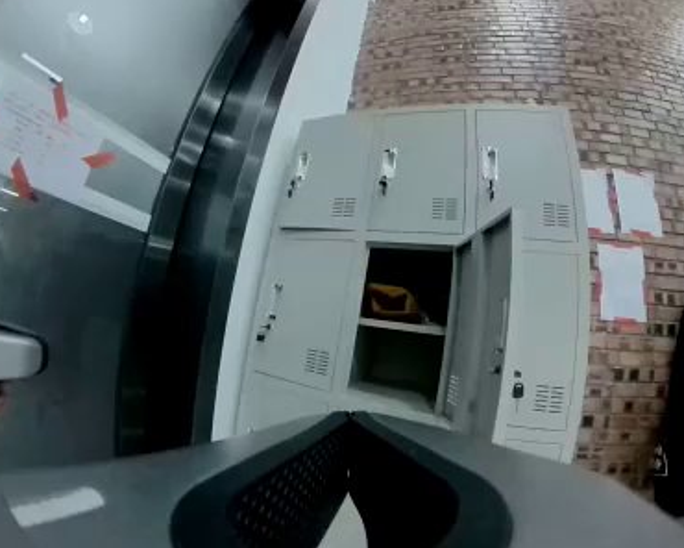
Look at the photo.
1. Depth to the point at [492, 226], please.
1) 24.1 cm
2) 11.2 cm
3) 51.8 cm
3) 51.8 cm
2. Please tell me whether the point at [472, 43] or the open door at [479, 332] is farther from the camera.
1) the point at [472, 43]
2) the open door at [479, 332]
1) the point at [472, 43]
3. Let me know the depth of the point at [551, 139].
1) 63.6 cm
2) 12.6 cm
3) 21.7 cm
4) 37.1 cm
1) 63.6 cm
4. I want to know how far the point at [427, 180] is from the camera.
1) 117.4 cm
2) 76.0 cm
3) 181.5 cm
2) 76.0 cm
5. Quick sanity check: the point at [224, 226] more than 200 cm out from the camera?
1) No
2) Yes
1) No
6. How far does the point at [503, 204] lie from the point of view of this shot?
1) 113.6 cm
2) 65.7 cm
2) 65.7 cm
